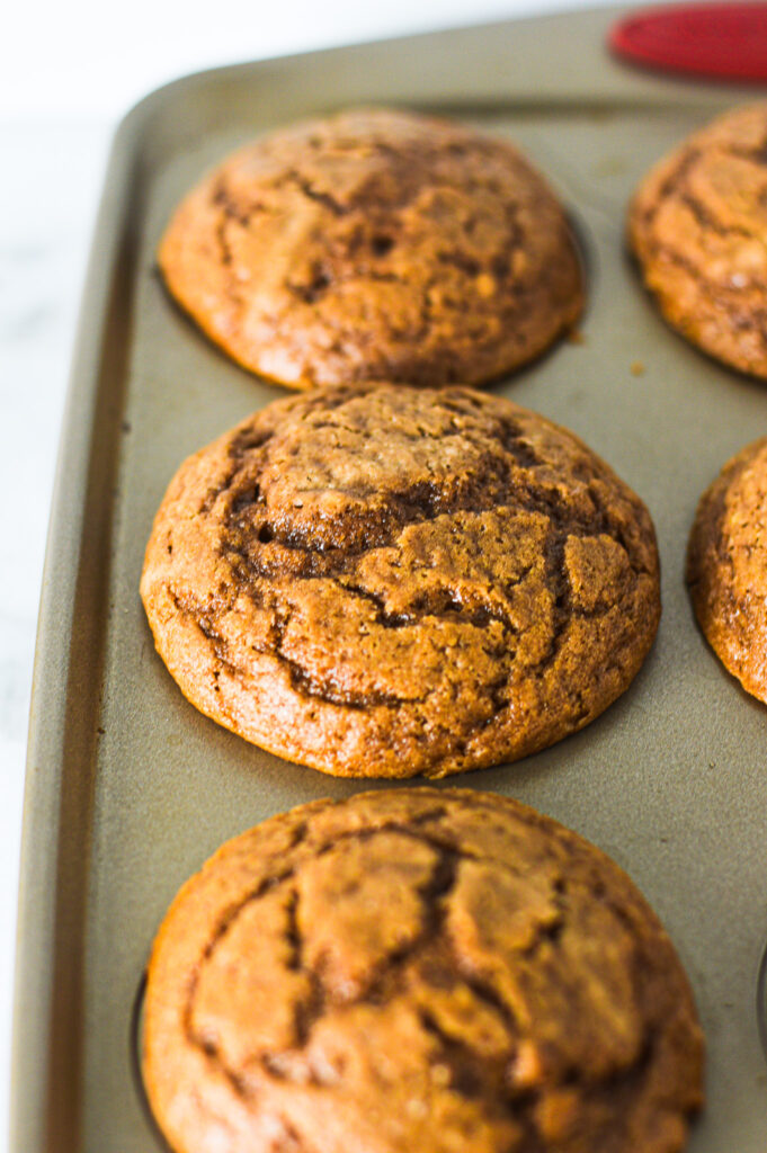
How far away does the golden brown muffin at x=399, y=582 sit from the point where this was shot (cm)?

23.9cm.

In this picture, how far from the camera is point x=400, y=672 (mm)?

234mm.

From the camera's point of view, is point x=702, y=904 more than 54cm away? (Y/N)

N.

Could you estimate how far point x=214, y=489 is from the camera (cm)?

25.6cm.

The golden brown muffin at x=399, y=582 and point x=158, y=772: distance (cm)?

4.6cm.

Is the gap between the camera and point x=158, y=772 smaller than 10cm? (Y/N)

N.

